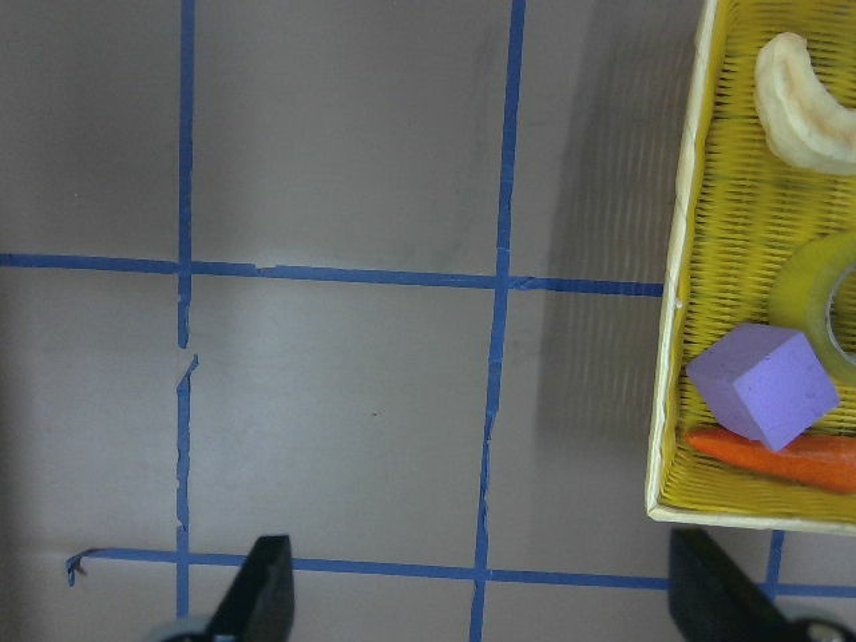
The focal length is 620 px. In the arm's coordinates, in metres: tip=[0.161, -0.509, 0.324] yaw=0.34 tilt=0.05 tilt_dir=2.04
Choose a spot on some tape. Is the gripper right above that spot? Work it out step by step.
Tape: pixel (809, 280)
Going straight down, the gripper lands at: (452, 373)
Error right in the picture: about 0.246 m
Error up in the picture: about 0.067 m
Picture right, in the arm's axes = (cos(yaw), sin(yaw)) = (cos(0.34), sin(0.34)) = (0.943, 0.333)
Picture up, in the arm's axes = (-sin(yaw), cos(yaw)) = (-0.333, 0.943)
Move = error right * picture right + error up * picture up = 0.246 * (0.943, 0.333) + 0.067 * (-0.333, 0.943) = (0.210, 0.145) m
New position = tip + move = (0.161, -0.509) + (0.210, 0.145) = (0.371, -0.364) m
Length of the move = sqrt(0.210^2 + 0.145^2) = 0.255 m
Lined up (within 0.02 m)? 0.255 >= 0.02, so no
